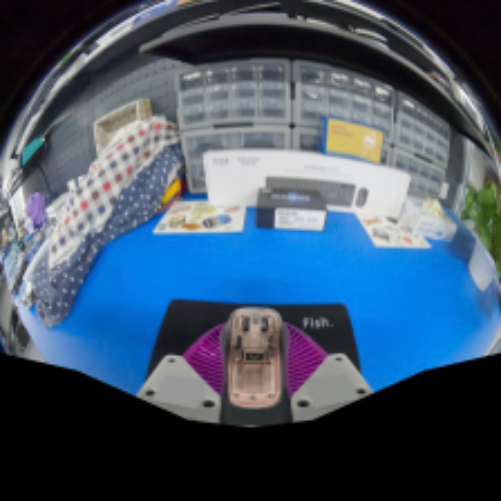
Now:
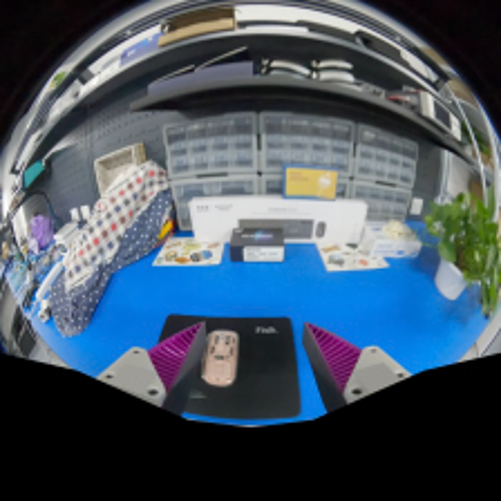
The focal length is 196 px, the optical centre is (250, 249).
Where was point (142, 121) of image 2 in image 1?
[150, 78]
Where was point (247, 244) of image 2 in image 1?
[279, 206]
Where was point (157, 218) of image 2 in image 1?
[162, 175]
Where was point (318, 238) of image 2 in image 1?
[358, 207]
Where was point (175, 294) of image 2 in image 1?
[182, 269]
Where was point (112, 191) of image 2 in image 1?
[110, 148]
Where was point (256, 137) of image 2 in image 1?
[289, 85]
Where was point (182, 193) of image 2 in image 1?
[194, 146]
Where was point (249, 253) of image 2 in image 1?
[281, 218]
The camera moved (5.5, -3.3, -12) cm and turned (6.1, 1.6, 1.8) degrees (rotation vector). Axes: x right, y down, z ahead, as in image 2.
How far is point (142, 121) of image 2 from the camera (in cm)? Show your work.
In image 1: (150, 78)
Lens distortion: too large to triangulate
Depth by eye ≈ 57.7 cm
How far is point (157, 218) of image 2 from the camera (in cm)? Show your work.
In image 1: (162, 175)
Lens distortion: too large to triangulate
Depth by eye ≈ 57.4 cm
